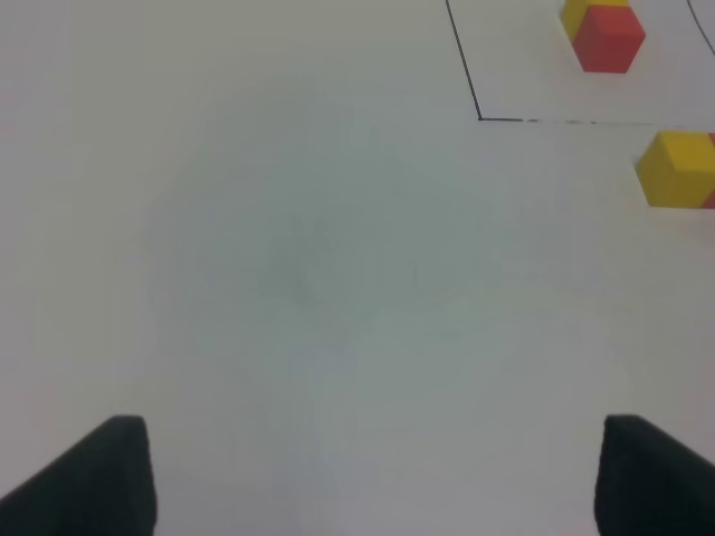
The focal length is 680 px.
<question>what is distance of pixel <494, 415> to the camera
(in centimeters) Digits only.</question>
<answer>38.5</answer>
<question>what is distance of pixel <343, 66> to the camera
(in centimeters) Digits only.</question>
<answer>55.8</answer>
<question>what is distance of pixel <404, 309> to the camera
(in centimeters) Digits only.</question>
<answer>42.1</answer>
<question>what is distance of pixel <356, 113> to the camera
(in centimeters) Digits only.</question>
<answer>52.6</answer>
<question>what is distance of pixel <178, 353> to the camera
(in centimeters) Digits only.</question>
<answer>38.4</answer>
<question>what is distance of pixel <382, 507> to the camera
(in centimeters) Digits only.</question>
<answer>34.6</answer>
